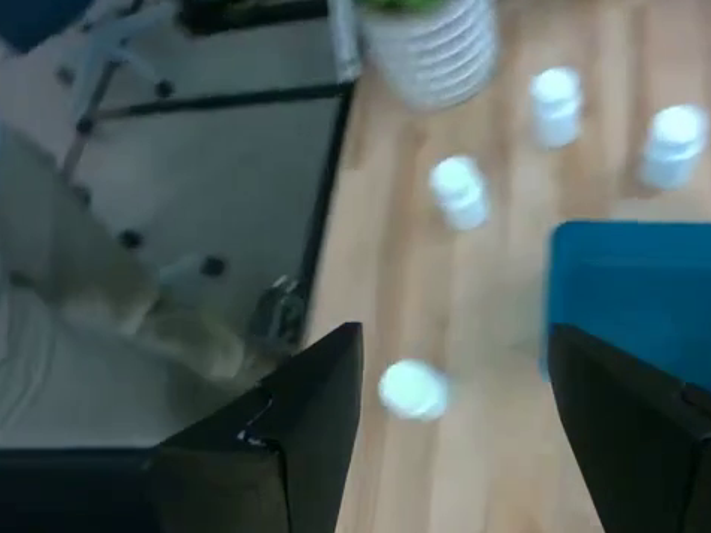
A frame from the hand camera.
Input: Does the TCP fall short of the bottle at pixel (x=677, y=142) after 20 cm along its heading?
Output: Yes
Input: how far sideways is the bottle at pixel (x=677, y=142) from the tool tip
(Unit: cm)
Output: 18.9 cm to the right
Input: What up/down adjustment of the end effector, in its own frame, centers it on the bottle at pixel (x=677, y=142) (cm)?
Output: 1.4 cm up
